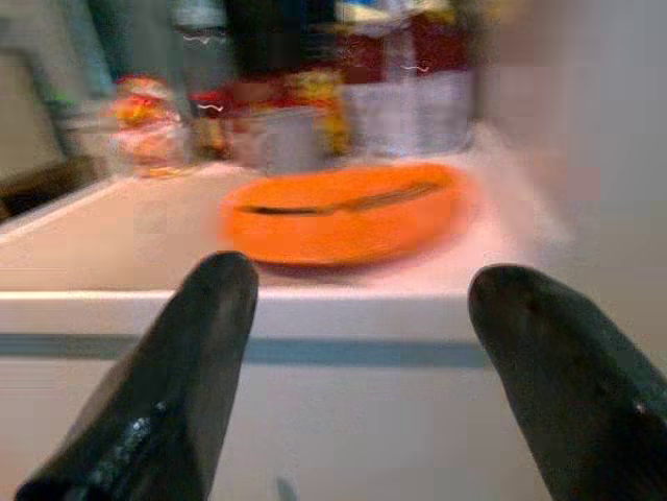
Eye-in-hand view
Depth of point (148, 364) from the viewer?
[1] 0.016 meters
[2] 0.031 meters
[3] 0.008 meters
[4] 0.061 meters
[4] 0.061 meters
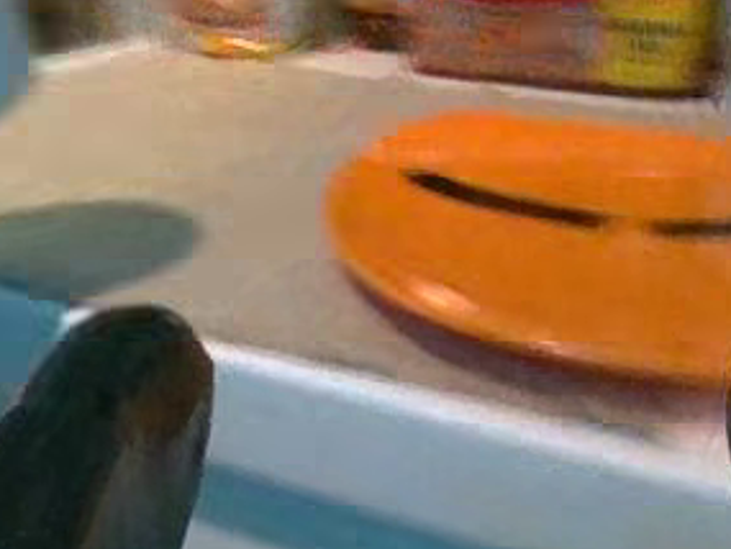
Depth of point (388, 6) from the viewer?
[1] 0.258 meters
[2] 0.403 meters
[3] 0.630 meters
[3] 0.630 meters
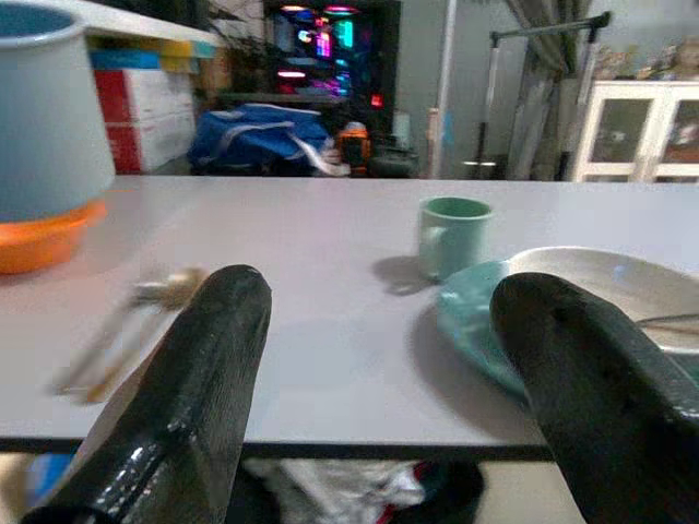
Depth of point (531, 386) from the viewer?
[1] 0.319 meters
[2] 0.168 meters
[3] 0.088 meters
[3] 0.088 meters
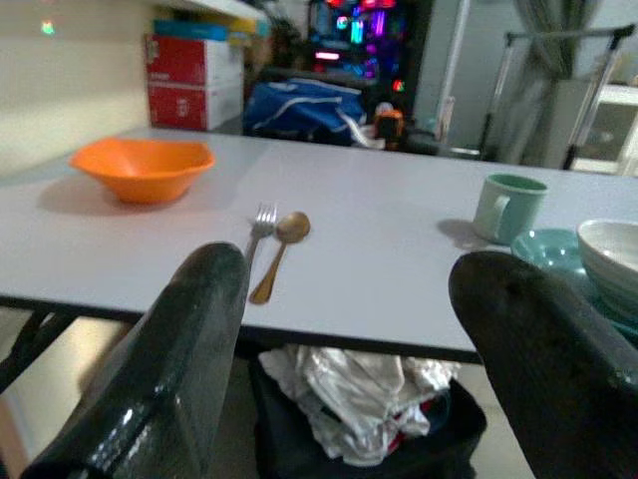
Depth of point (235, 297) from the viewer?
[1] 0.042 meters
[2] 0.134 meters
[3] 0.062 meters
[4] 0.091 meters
[4] 0.091 meters
